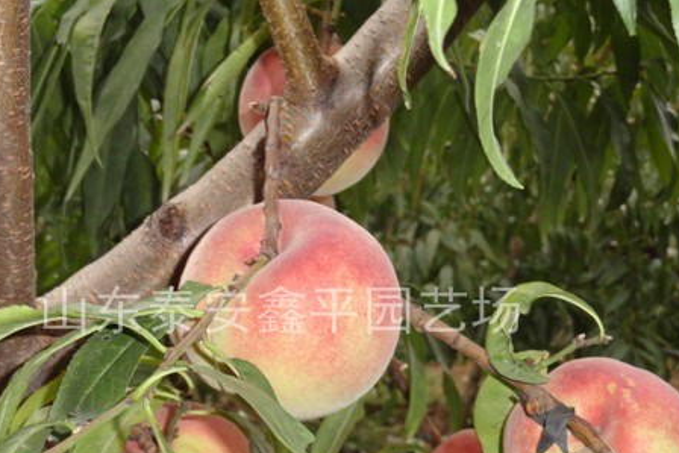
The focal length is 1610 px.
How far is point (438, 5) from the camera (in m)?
0.420
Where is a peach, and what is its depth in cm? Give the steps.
Pixel: (305, 303)
Endpoints: (229, 214), (372, 385)
Size in pixels = sqrt((372 - 229)^2 + (385 - 214)^2) = 223 px
True size: about 8.5 cm
Depth = focal length * true size / size in pixels = 1610 * 8.5 / 223 = 61.4 cm
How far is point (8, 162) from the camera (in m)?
0.597
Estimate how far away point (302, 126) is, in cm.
66.2
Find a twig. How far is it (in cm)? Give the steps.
Pixel: (272, 179)
Endpoints: (269, 259), (275, 97)
Size in pixels = sqrt((275 - 269)^2 + (259 - 97)^2) = 162 px
True size: about 6.3 cm
Depth = focal length * true size / size in pixels = 1610 * 6.3 / 162 = 62.6 cm
